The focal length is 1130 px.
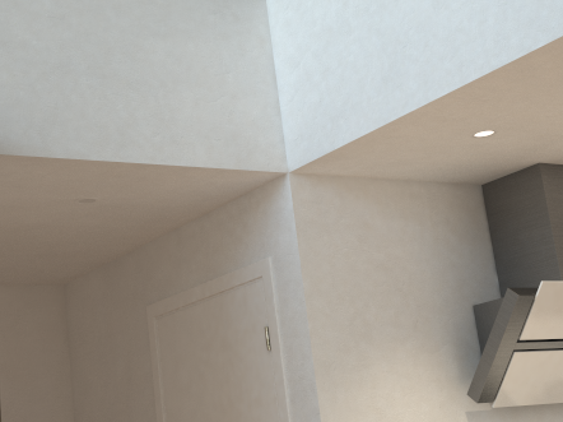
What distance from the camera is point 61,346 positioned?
5599 millimetres

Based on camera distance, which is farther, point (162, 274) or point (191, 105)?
point (162, 274)

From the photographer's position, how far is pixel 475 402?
13.9 ft

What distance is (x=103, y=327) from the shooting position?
5.30m

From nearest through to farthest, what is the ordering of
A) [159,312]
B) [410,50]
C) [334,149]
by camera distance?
[410,50]
[334,149]
[159,312]

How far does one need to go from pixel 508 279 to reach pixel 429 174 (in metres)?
0.54

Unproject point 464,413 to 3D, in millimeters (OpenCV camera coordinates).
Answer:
(678, 756, 4308)

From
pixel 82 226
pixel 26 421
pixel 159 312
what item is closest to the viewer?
pixel 82 226

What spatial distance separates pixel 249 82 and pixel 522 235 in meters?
1.25

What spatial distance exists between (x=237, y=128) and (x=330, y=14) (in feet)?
1.69

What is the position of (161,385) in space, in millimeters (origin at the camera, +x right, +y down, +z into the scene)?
(-517, 749, 4829)

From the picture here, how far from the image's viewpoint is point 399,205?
4.40m

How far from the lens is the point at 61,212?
4.27 m

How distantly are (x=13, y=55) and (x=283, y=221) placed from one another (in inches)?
45.8

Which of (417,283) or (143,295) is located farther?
(143,295)

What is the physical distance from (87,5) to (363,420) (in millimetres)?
1736

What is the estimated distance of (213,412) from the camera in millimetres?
4483

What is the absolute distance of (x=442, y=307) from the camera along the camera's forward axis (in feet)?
14.4

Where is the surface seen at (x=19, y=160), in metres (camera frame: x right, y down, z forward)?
(-0.84, -0.16, 3.57)

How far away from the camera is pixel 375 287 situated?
422 centimetres

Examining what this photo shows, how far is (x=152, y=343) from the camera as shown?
16.1ft

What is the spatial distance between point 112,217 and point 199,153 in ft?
2.25

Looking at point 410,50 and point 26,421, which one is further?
point 26,421
